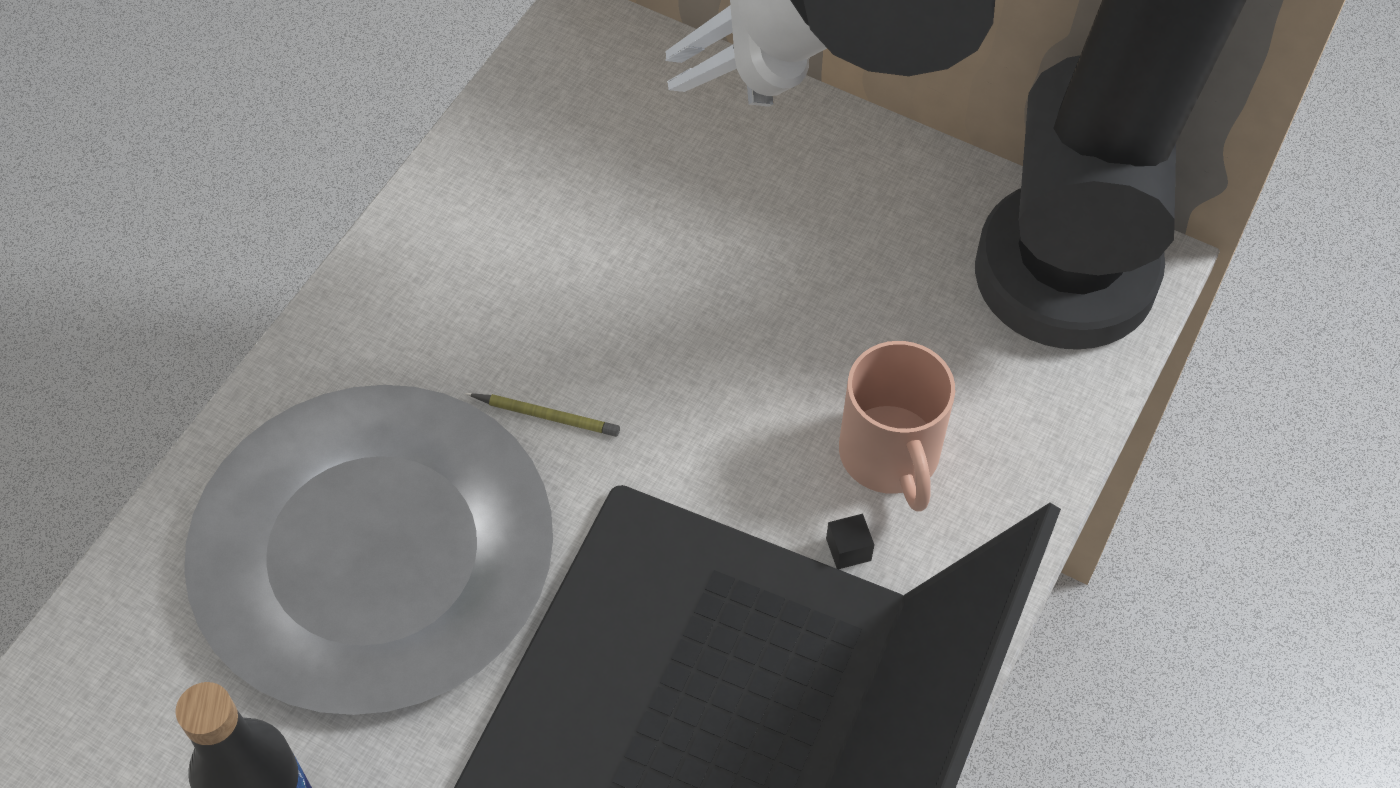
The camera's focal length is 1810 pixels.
Estimate the distance between the camera and the plate at (368, 549). Use feet. Digits only.
4.2
Which is the more distant of the mug at (902, 402) and the spot at pixel (1156, 405)?
spot at pixel (1156, 405)
Tell me by how much the spot at pixel (1160, 715) is farther from the camera than the pen at (548, 414). Use feet. Digits only.
1.8
How far is the mug at (902, 402) away from the plate at (368, 549), in feet? Digits only.
1.3
For this image, is the camera closer to the spot at pixel (1376, 690) or not, when compared with the spot at pixel (444, 675)? Write 1 for yes and 0 for no.
0
Is the block at (850, 541) more distant from the camera than 2 feet? Write 1 for yes and 0 for no.
1
How far is the spot at pixel (1156, 405) to the pen at (548, 414), in feet? Digits only.
2.0
Estimate the true distance between the spot at pixel (1336, 386) and the block at (850, 541). Use feet. Digits only.
3.4
